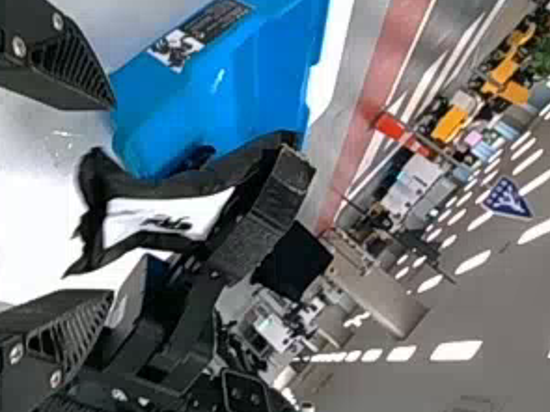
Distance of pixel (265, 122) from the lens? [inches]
22.0 inches

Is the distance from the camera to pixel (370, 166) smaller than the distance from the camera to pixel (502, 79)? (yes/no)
yes

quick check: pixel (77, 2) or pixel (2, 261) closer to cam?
pixel (77, 2)

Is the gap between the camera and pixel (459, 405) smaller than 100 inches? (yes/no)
no

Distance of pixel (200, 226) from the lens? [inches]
8.8 inches

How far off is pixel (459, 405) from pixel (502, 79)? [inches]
280.9 inches

